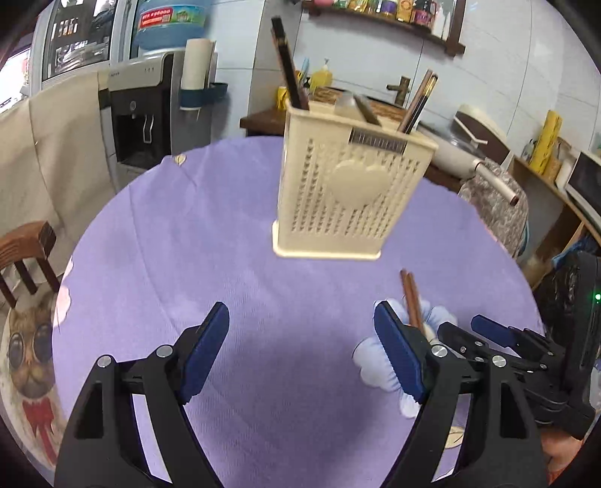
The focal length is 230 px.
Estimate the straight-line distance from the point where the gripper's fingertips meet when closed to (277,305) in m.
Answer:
0.085

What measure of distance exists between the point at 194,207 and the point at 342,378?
10.77 inches

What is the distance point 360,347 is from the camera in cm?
19.0

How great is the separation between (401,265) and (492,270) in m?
0.200

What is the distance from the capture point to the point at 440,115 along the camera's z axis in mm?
860

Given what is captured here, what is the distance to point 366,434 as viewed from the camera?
128mm

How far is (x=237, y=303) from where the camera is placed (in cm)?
20.3

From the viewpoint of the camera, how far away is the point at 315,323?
20.2cm

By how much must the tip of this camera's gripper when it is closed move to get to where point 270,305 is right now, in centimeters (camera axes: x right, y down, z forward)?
(-2.8, 2.3, 7.8)

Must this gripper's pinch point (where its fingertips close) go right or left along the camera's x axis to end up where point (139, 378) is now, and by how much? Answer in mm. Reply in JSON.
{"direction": "left", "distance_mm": 57}

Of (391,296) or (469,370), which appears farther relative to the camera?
(391,296)

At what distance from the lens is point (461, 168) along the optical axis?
593 mm

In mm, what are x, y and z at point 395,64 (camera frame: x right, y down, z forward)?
(448, -836, 776)

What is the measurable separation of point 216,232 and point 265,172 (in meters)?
0.172

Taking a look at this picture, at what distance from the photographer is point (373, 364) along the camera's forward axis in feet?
0.580

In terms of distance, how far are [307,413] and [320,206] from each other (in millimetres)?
181

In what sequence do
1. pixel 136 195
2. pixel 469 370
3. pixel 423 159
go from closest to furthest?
pixel 469 370 < pixel 423 159 < pixel 136 195

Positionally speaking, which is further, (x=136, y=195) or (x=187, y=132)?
(x=187, y=132)

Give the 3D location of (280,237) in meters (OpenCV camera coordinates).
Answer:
(-0.021, -0.006, 0.246)

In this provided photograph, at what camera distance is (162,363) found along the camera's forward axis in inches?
2.39

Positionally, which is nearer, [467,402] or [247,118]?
[467,402]

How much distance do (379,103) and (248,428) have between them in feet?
2.597

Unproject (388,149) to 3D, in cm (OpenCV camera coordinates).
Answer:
(7.5, -7.9, 17.6)

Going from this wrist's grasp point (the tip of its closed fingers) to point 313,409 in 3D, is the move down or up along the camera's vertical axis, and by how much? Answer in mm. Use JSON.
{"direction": "down", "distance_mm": 93}

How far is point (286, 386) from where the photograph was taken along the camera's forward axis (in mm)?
154

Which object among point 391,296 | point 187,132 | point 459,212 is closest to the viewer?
point 391,296

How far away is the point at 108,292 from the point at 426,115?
1281mm
